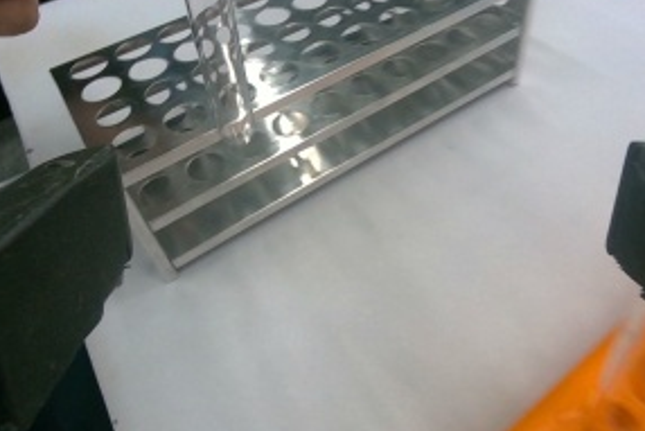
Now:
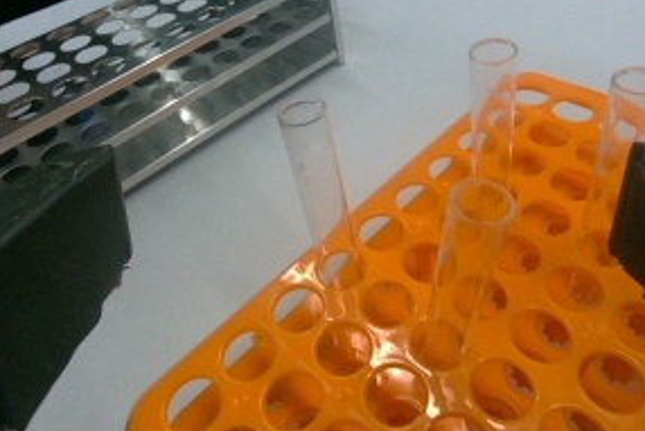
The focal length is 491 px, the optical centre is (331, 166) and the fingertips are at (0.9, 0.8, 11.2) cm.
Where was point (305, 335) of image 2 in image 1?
out of view
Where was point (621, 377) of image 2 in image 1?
out of view
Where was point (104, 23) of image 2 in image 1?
[265, 10]
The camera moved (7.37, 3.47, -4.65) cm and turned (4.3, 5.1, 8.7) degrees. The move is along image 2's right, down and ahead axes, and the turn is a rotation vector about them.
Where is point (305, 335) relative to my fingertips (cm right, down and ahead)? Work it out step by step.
Match in image 1: out of view, so can't triangulate
Estimated depth ~ 16.4 cm
Right of the camera = (x - centre x) * depth / focal length = (305 - 331) * 16.4 / 491 = -0.9 cm
Down from the camera = (y - centre y) * depth / focal length = (335 - 166) * 16.4 / 491 = 5.6 cm
Offset = (right, down, depth) - fingertips = (-0.9, 5.6, 16.4) - (0.9, 0.8, 11.2) = (-1.8, 4.8, 5.2) cm
Between the fingers? no
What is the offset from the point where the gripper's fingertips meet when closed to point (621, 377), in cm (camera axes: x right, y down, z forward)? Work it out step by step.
Match in image 1: out of view, so can't triangulate
Estimated depth ~ 14.6 cm
Right of the camera = (x - centre x) * depth / focal length = (621 - 331) * 14.6 / 491 = 8.6 cm
Down from the camera = (y - centre y) * depth / focal length = (377 - 166) * 14.6 / 491 = 6.3 cm
Offset = (right, down, depth) - fingertips = (8.6, 6.3, 14.6) - (0.9, 0.8, 11.2) = (7.7, 5.5, 3.4) cm
Between the fingers? no
